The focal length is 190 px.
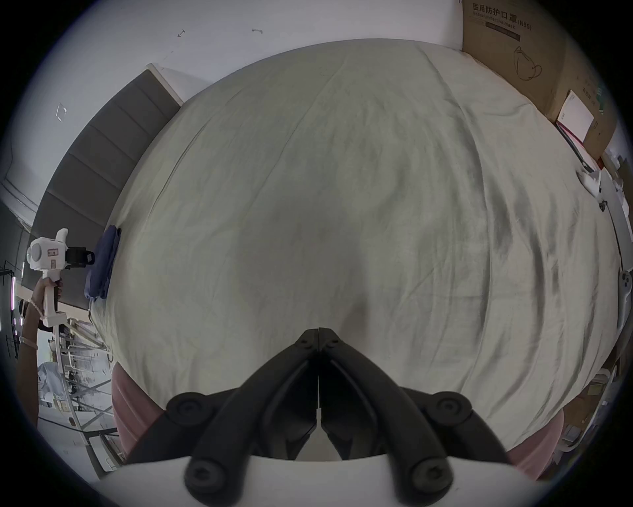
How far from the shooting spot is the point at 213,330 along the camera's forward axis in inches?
6.15

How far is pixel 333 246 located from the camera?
0.15 metres

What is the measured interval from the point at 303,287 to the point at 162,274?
205 millimetres

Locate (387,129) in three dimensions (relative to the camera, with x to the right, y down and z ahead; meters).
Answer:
(0.081, -0.142, 0.174)

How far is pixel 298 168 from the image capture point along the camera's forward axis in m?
0.18

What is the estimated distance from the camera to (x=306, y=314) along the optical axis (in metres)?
0.14

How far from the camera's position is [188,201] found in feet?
0.72

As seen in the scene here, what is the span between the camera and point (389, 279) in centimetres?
13.0

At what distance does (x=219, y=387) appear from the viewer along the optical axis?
0.444ft

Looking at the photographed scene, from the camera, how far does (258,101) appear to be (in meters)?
0.28

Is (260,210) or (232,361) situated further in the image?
(260,210)

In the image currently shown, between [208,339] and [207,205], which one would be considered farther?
[207,205]

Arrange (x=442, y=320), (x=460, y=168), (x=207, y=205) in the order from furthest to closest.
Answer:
(x=207, y=205) → (x=460, y=168) → (x=442, y=320)

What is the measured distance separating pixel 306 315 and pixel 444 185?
16.6 centimetres

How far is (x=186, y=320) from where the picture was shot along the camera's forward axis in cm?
16.8

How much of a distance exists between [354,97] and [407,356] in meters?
0.32

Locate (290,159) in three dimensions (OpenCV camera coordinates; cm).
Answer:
(-2.9, -10.6, 19.1)

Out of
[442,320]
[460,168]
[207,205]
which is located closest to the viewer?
[442,320]

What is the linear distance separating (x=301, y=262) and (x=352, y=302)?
0.05m

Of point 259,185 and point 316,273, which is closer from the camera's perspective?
point 316,273

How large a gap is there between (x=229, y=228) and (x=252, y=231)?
30mm

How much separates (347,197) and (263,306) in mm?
119

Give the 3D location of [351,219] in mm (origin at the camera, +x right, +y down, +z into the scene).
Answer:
(29, -28, 151)
